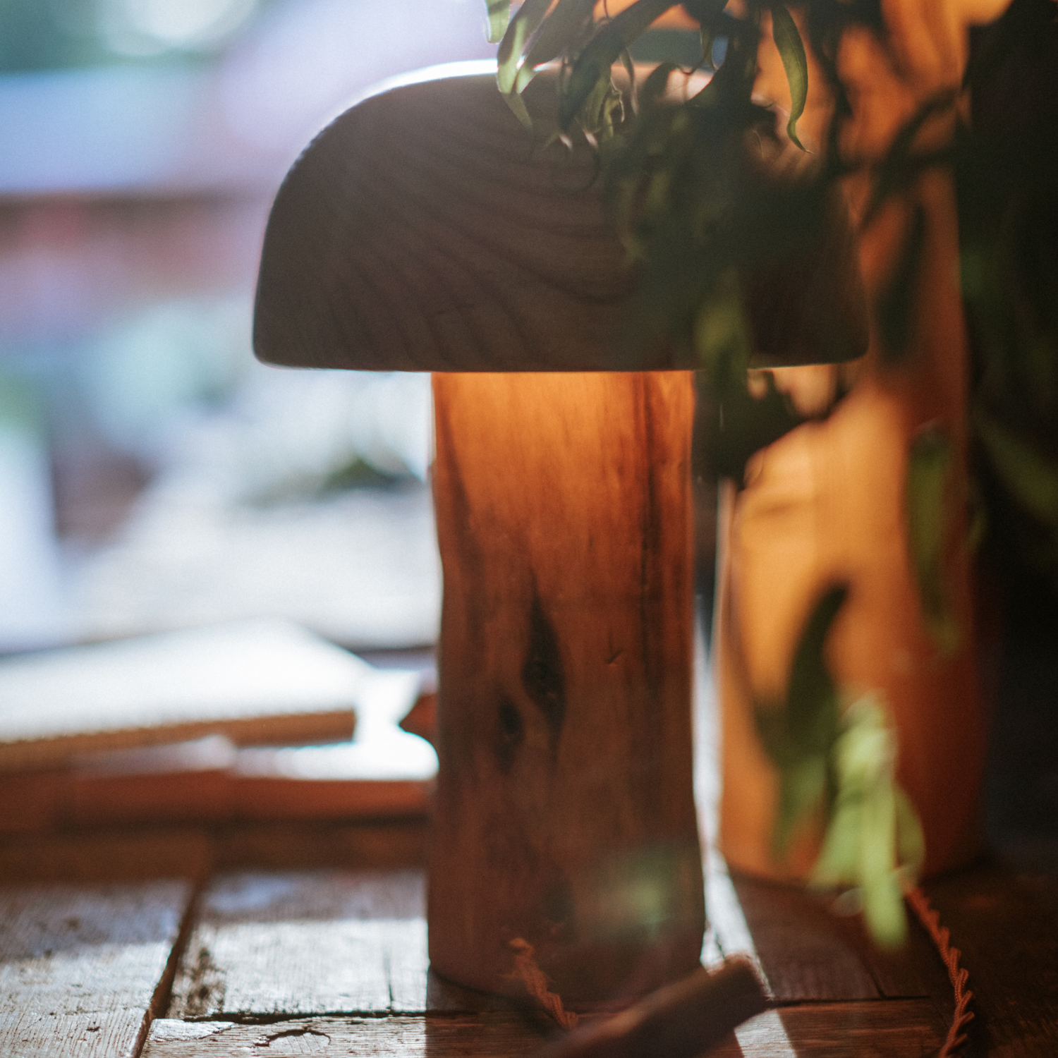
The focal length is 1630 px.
**which one closer to camera, the wooden mushroom lamp at (520, 525) or the rim of lamp shade at (491, 251)?**
The rim of lamp shade.

**Estimate depth: the green leaf at (803, 726).**
About 440 millimeters.

**What's the camera's distance to point (446, 511)?**
About 623 millimeters.

